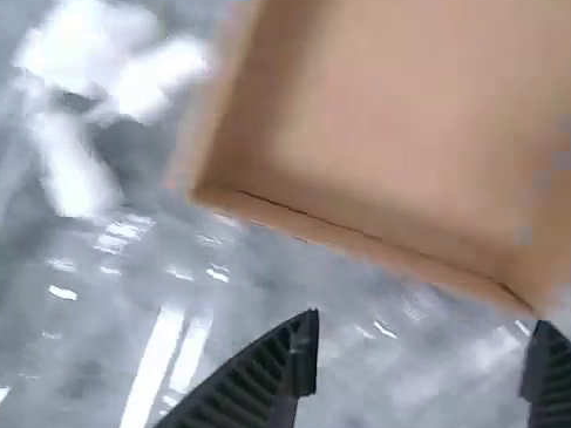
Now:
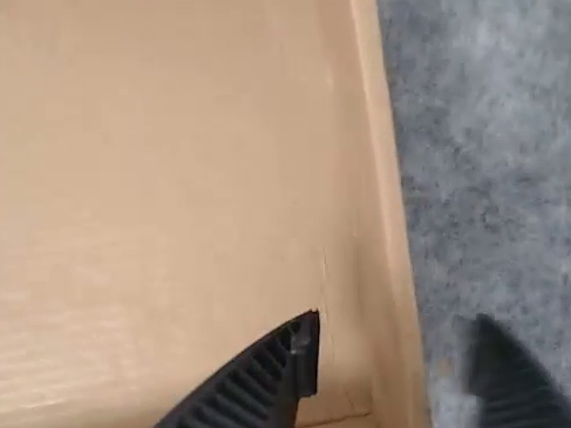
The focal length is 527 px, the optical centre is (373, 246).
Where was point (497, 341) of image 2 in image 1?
on the gripper
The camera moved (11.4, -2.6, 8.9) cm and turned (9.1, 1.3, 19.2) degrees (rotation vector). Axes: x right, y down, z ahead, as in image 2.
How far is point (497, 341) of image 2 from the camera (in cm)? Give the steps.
Same point in image 1: it moves with the camera, so can't triangulate
Depth ≈ 12.1 cm
